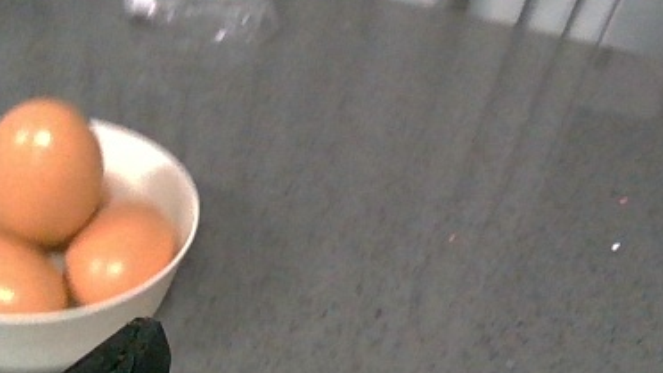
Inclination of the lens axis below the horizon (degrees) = 35 deg
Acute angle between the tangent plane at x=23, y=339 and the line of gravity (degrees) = 16 deg
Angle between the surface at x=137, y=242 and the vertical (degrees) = 73 deg
